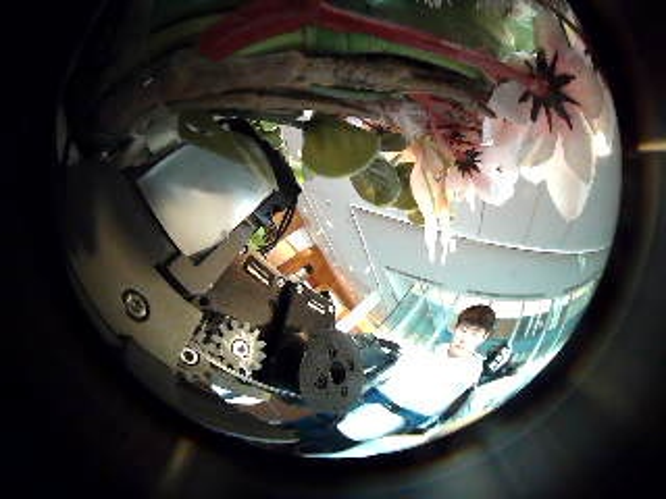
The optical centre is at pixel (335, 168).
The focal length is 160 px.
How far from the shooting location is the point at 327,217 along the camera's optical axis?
14.672 feet

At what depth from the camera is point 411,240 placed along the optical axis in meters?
2.227

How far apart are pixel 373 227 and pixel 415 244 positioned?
0.897m

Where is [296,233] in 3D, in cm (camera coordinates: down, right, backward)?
(313.4, -189.6, -720.8)

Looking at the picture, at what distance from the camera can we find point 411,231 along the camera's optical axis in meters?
2.173

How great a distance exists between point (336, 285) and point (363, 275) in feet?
10.940

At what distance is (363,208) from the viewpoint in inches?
114.86

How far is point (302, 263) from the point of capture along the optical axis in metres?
7.164

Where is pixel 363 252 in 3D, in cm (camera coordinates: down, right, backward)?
(213.0, 70.4, -371.2)

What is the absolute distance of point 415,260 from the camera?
2317 millimetres

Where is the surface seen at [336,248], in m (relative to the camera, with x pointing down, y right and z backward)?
(2.796, 0.017, -5.213)

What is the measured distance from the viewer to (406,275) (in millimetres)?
2610

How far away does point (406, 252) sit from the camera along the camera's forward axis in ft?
7.922

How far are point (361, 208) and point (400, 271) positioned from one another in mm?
1612

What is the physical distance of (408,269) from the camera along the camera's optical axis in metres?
2.531

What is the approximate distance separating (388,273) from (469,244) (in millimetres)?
2395

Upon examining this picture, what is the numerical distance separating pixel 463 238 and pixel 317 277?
747.3 centimetres
